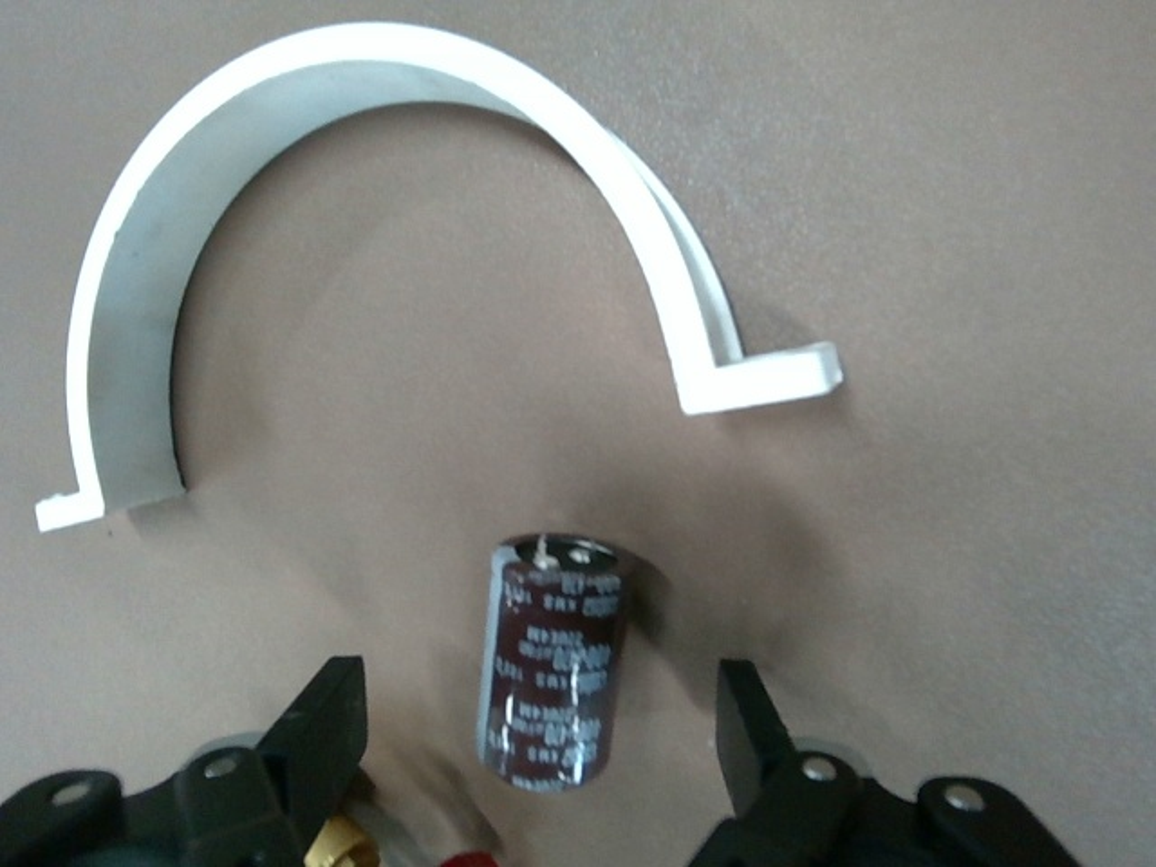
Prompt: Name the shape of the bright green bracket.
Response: The bracket is white, not green; it is a curved arch.

Prompt: For a 1.6 cm opening, is the dark electrolytic capacitor at 551,661 narrow enough? Yes or no?
Response: No.

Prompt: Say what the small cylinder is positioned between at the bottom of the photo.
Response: It is between the two black gripper fingers.

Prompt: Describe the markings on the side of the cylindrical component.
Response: It has rows of pale printed lettering and a light stripe along one side.

